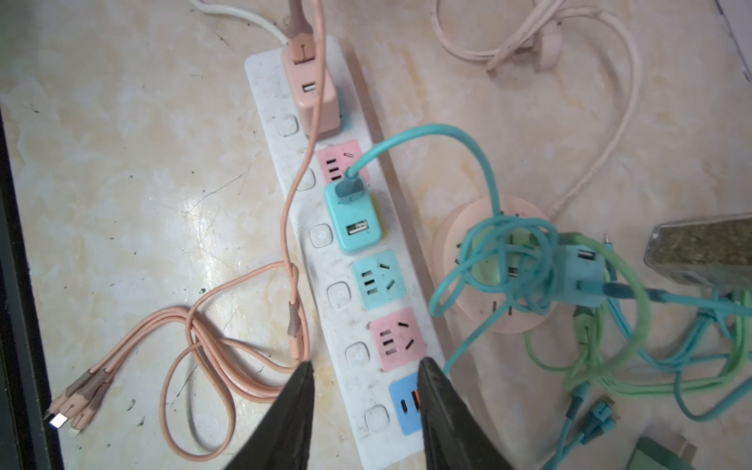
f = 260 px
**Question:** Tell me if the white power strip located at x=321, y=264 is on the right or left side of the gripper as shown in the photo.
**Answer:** left

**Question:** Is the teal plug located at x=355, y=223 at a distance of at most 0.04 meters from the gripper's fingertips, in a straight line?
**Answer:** Nope

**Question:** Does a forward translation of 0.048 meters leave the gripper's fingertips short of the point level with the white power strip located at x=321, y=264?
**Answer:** Yep

